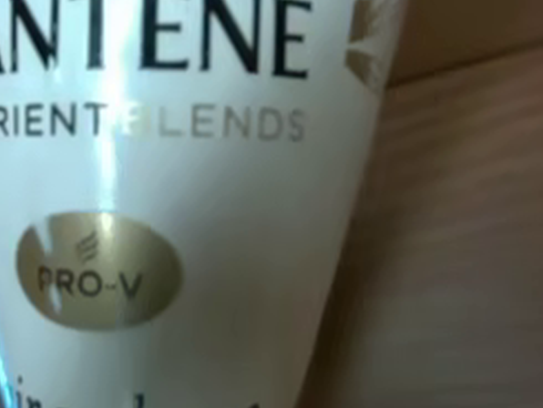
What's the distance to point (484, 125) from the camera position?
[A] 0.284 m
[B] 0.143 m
[A]
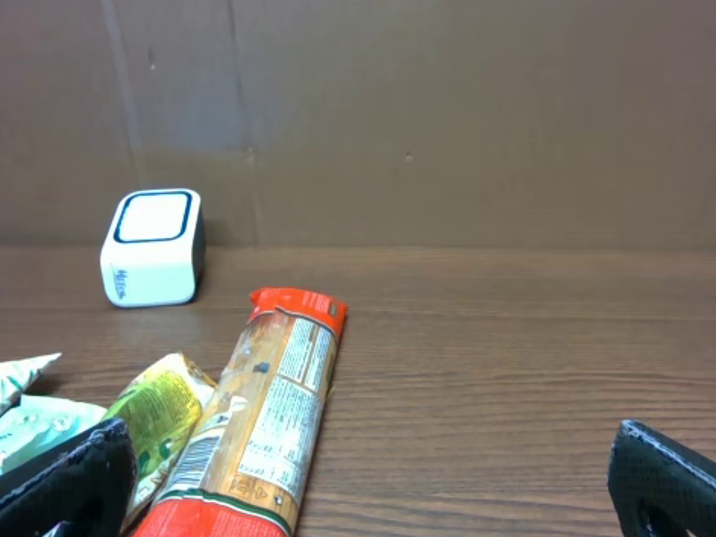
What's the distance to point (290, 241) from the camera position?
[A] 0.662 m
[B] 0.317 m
[A]
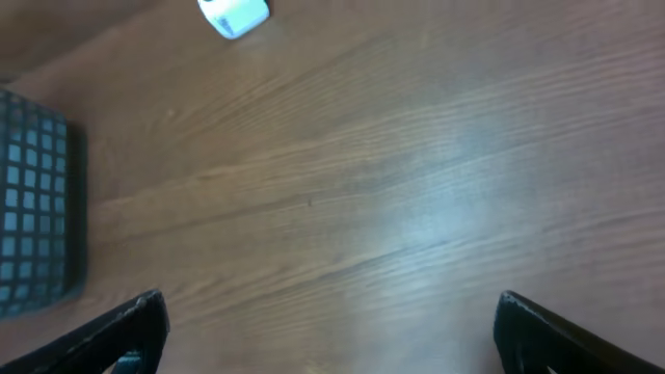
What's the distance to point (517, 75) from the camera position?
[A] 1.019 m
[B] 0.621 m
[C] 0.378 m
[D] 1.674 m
[C]
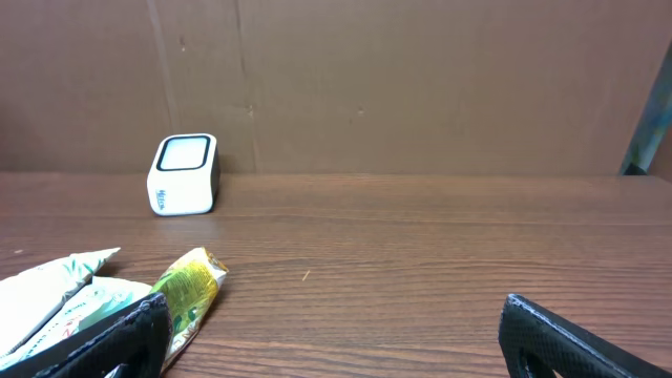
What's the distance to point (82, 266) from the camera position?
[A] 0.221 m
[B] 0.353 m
[B]
